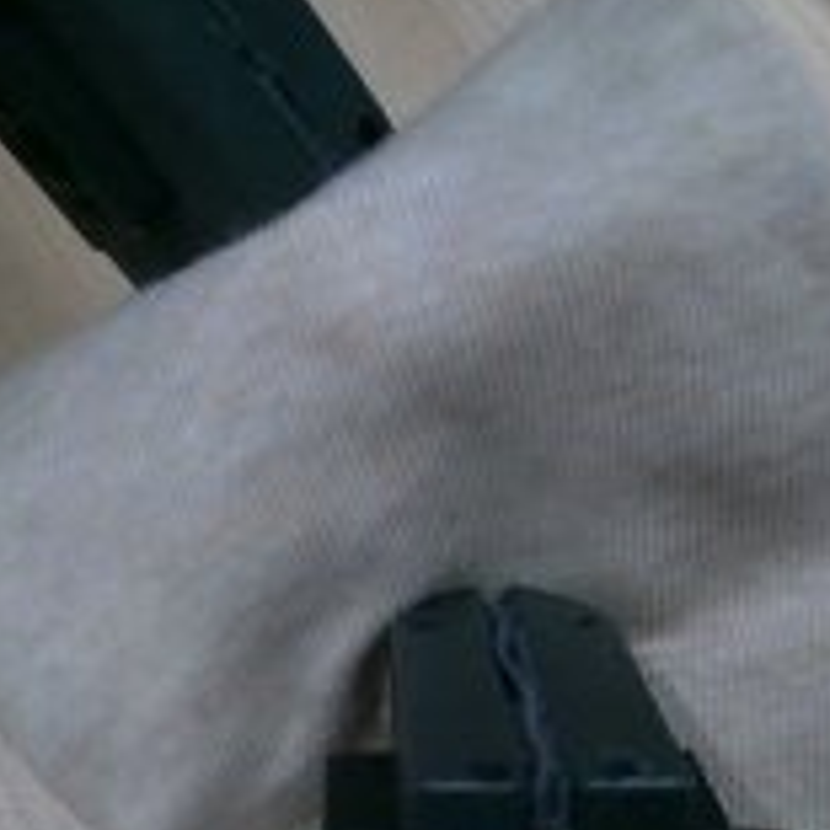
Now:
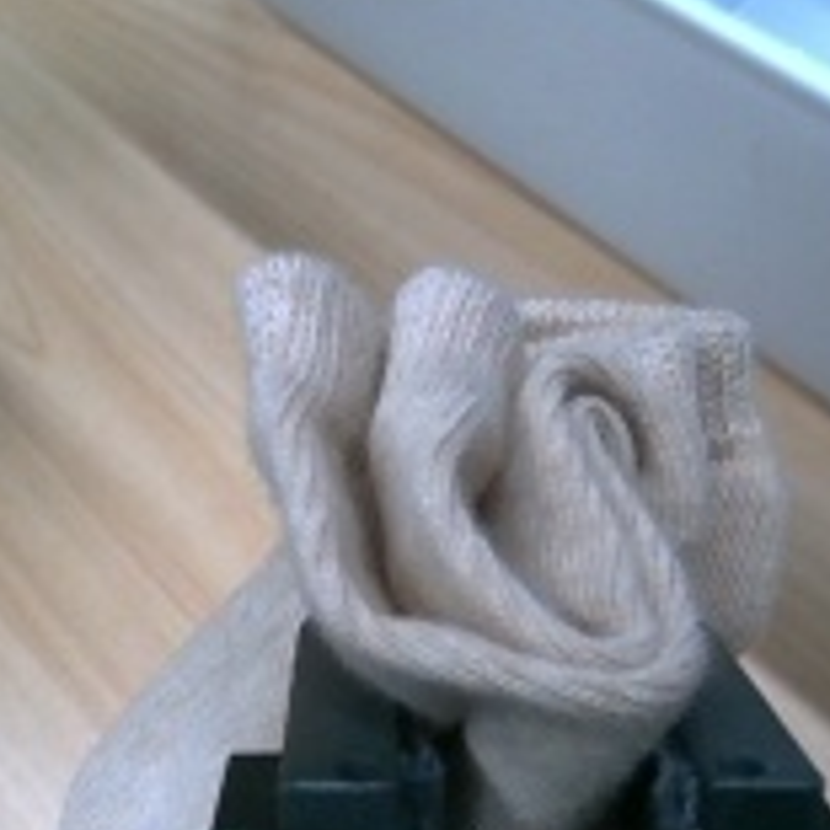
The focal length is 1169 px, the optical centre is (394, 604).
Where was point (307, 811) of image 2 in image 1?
on the gripper
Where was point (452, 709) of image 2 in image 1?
moved
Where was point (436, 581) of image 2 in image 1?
moved
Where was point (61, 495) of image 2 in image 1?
hidden
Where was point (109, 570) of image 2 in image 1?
hidden
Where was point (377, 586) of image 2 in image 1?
moved
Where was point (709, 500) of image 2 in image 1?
moved
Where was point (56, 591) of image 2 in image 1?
hidden
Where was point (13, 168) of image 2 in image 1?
out of view
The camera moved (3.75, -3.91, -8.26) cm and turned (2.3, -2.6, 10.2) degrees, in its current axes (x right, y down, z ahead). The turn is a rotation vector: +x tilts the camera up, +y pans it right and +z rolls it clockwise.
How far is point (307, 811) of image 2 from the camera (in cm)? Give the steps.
Match in image 1: it moves with the camera, so can't triangulate
Depth ≈ 7.0 cm
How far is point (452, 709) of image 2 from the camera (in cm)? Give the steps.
Match in image 1: it moved, so can't triangulate
Depth ≈ 7.9 cm
